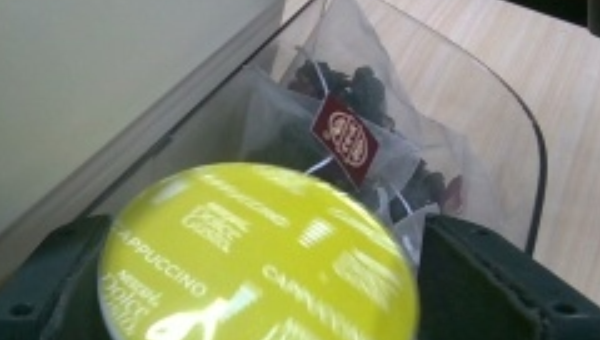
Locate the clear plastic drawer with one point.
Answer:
(486, 133)

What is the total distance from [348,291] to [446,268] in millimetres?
18

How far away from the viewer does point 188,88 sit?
5.07 inches

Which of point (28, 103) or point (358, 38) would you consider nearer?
point (28, 103)

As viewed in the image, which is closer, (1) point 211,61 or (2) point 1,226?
(2) point 1,226

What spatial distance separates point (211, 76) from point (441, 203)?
0.08m

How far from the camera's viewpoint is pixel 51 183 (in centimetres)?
7.9

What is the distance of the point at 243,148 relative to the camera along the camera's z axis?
15.3cm

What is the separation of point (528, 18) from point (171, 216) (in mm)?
437

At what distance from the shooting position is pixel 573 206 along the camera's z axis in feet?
1.01

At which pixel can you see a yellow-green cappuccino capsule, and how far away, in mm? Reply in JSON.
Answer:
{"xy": [258, 293], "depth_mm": 78}

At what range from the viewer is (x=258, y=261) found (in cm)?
8.2

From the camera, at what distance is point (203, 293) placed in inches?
2.98

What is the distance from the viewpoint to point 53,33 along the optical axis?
81mm

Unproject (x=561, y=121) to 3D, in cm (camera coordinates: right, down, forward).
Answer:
(15.8, -2.9, 36.5)

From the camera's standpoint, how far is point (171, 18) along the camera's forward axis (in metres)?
0.11

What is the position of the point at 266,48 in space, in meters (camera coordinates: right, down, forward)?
(-0.010, -0.033, 0.154)

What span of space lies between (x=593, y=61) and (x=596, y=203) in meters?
0.16

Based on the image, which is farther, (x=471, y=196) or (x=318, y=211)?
(x=471, y=196)
